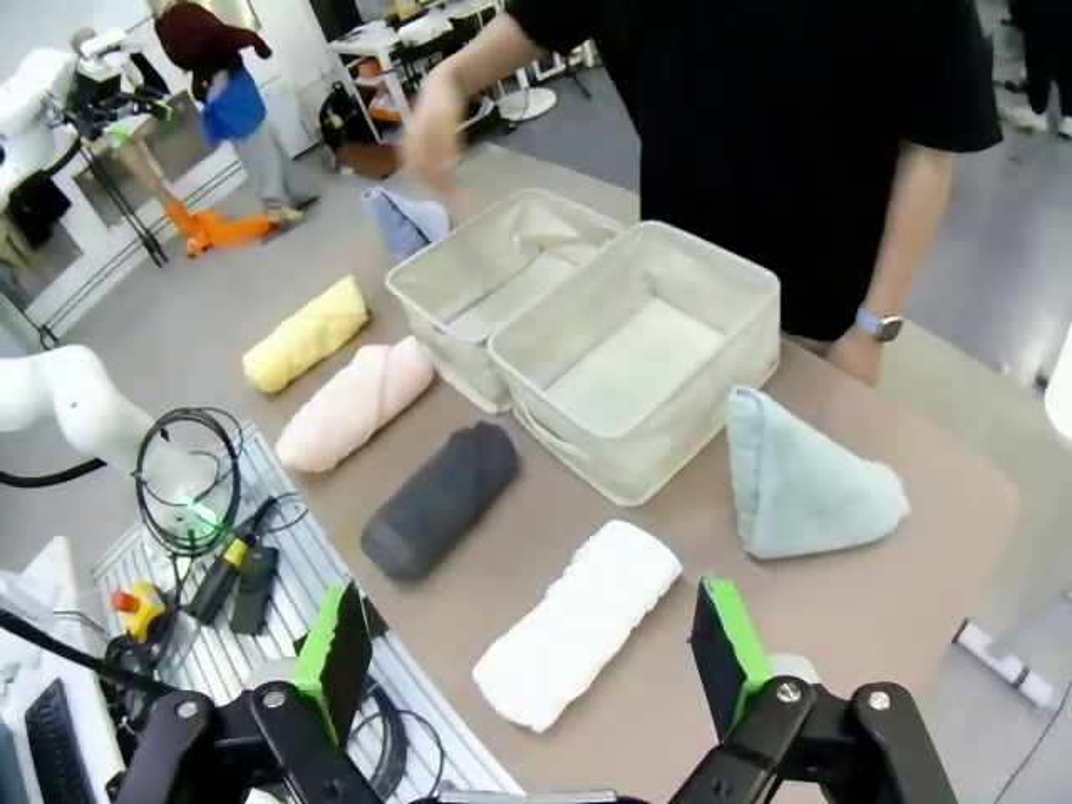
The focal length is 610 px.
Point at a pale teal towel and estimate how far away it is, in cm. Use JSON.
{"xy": [806, 494], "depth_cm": 50.9}
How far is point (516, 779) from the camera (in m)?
0.51
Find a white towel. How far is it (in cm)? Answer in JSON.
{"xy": [541, 665], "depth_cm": 51.1}
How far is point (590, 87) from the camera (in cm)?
332.2
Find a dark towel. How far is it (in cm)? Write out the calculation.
Position in the image: (419, 526)
Edges: (378, 565), (507, 436)
Apparent size = √((507 − 378)² + (565 − 436)²) = 182 px
Actual size ≈ 20.6 cm
Distance = focal length × actual size ÷ apparent size = 610 × 20.6 ÷ 182 = 69.0 cm
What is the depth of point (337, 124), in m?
3.32
